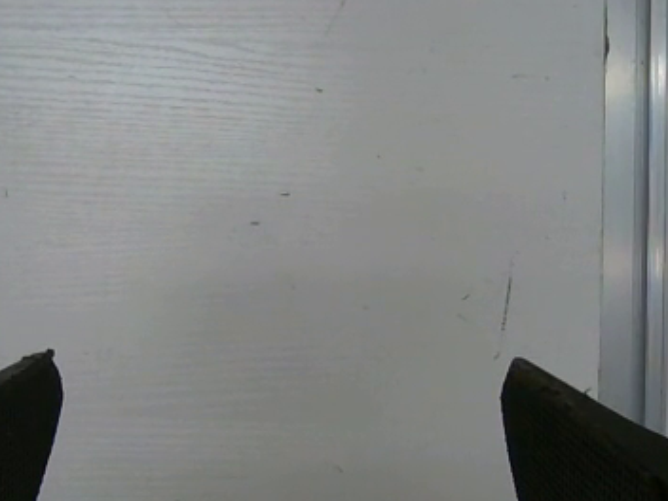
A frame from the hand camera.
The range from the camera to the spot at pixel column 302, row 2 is 15.5 in.
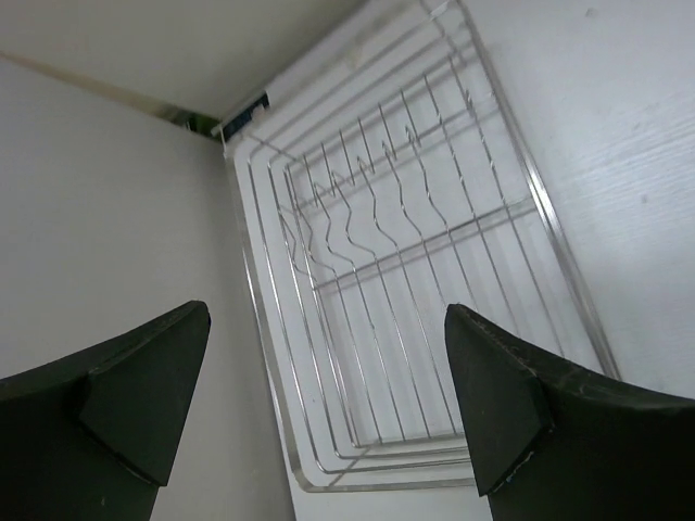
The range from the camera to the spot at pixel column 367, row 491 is 19.2 in.
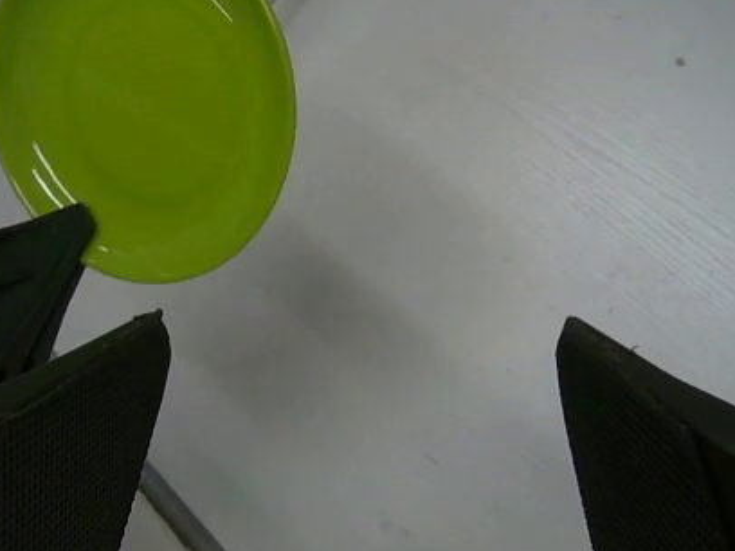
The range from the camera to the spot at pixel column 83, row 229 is 12.1 in.
